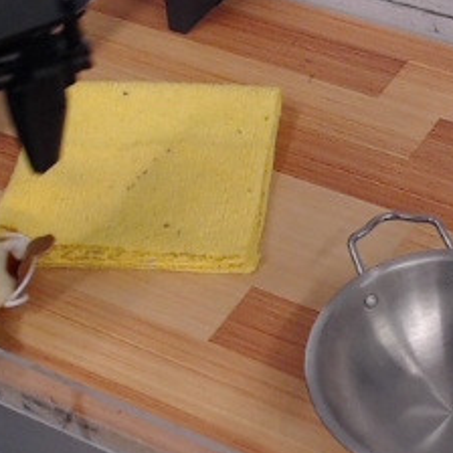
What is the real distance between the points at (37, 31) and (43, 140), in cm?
4.5
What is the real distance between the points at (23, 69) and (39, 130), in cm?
2.4
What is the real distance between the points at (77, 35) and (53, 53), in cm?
1.3
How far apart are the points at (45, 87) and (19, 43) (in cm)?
1.8
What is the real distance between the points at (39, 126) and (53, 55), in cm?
2.7
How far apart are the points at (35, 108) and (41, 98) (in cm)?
0.5
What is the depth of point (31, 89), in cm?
40.5
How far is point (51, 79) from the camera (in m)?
0.405
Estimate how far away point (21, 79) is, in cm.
40.3
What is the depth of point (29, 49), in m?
0.403
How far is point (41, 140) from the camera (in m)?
0.426
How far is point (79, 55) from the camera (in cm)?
41.6
